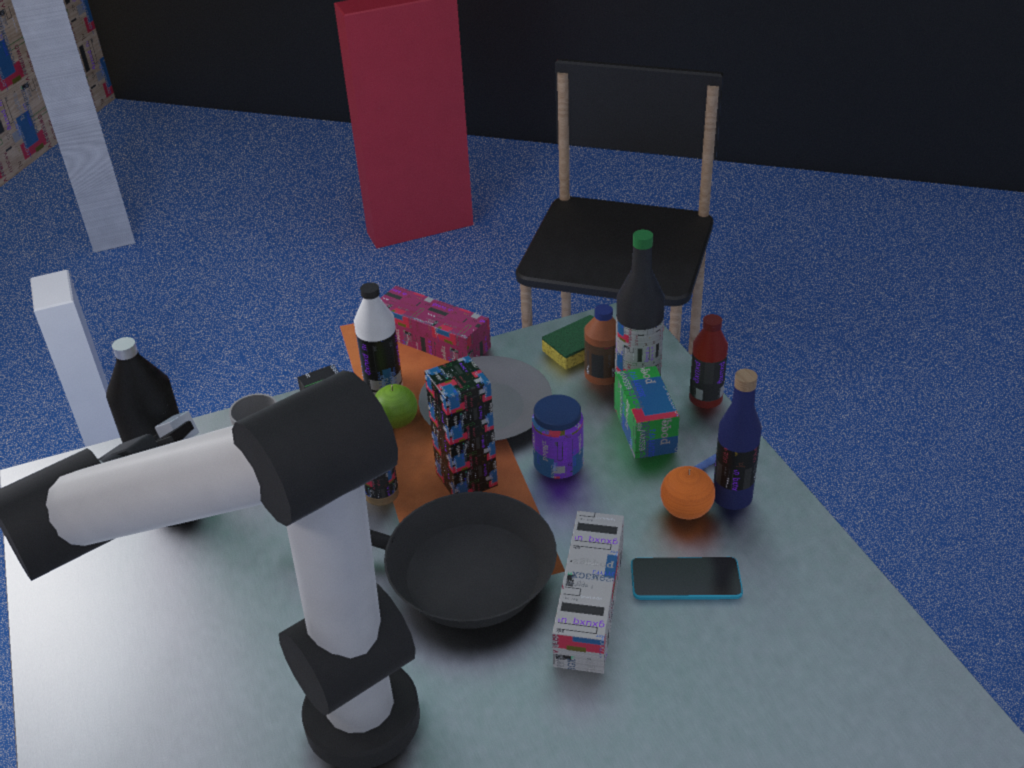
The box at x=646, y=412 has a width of 0.09 meters.
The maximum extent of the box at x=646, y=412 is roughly 0.14 meters.
